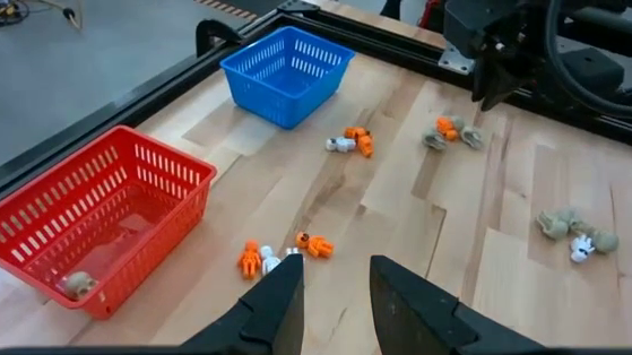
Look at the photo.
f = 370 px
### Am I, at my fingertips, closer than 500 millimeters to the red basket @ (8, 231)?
yes

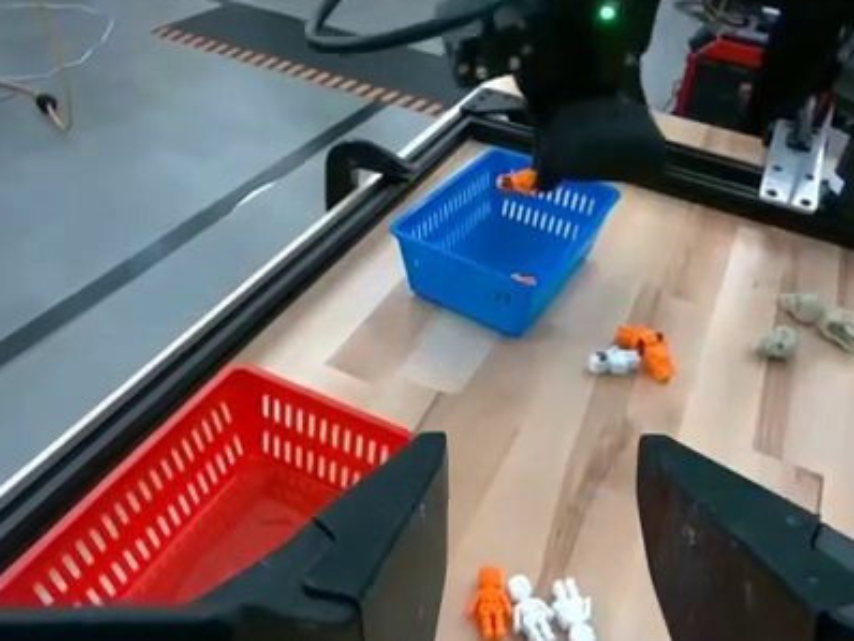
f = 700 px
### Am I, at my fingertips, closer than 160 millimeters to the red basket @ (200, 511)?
no

